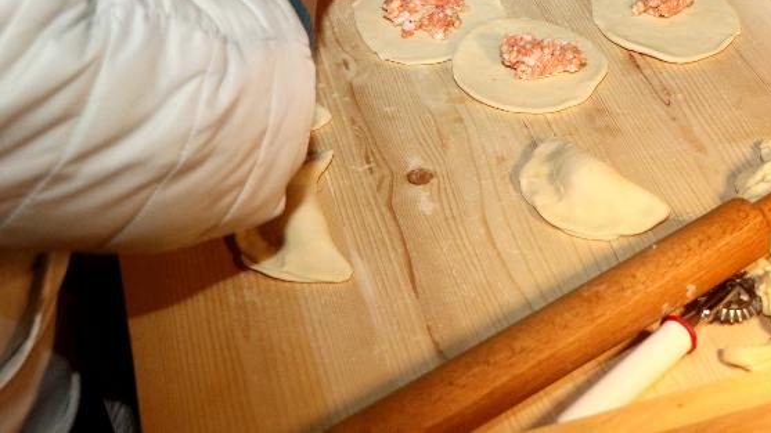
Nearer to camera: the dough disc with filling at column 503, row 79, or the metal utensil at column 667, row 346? metal utensil
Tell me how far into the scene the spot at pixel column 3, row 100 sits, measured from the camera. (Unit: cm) 78.7
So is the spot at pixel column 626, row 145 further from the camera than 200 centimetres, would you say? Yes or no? no
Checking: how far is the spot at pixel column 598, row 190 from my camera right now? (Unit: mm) 1115
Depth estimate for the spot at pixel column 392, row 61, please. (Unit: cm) 125.6
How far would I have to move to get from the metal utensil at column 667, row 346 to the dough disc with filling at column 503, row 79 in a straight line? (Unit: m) 0.319
